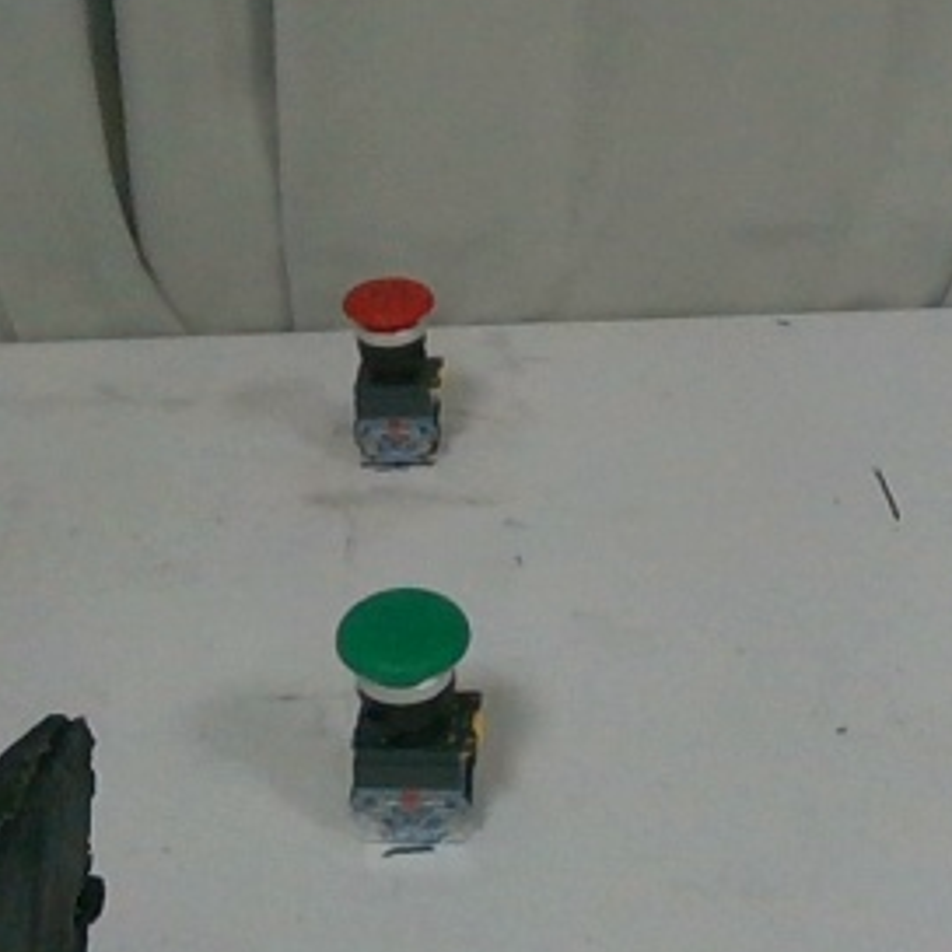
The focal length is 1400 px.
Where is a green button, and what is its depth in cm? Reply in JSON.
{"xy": [404, 638], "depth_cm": 39.1}
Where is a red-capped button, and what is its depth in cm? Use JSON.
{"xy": [379, 306], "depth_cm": 57.7}
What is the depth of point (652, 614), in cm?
51.8
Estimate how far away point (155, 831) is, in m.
0.43
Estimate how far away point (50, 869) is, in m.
0.09
